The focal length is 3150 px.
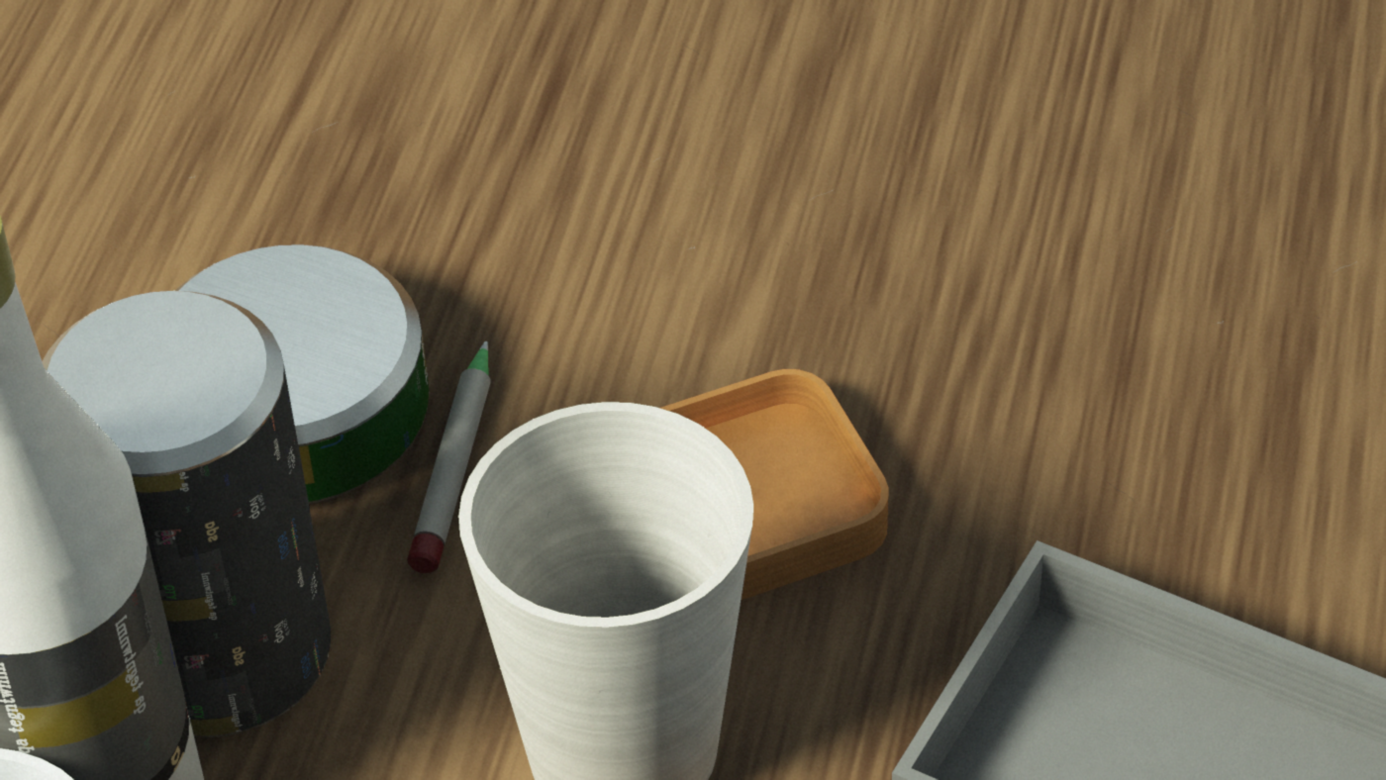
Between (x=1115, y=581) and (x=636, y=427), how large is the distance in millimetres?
152

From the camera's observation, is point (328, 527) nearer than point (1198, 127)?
Yes

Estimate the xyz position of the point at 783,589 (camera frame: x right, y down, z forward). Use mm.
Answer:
(27, 59, 929)

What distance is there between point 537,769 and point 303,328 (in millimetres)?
169

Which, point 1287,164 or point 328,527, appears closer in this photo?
point 328,527

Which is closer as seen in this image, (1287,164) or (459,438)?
(459,438)

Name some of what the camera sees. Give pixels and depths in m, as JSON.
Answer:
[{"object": "can", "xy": [211, 494], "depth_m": 0.820}]

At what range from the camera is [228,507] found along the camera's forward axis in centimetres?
82.7

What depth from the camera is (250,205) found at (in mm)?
1046

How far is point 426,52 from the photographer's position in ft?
3.593

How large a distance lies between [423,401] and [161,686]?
17.6 cm

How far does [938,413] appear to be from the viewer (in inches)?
38.39

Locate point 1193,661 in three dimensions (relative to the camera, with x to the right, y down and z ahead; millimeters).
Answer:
(143, 78, 901)

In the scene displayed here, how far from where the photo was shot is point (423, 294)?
39.98 inches

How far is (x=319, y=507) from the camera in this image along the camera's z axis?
3.135 feet

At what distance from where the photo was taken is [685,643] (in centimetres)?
80.8

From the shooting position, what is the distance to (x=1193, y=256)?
1018 millimetres

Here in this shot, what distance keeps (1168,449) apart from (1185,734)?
11.0 centimetres
